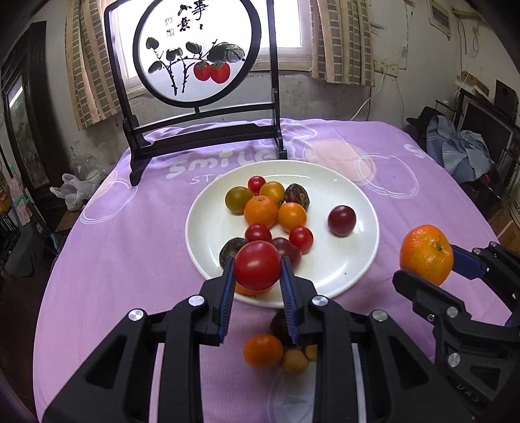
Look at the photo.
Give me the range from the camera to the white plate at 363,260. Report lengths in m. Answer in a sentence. The scene depth at the white plate at 363,260 is 0.196 m.
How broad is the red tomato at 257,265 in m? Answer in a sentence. The span of the red tomato at 257,265 from edge to edge is 0.025 m.
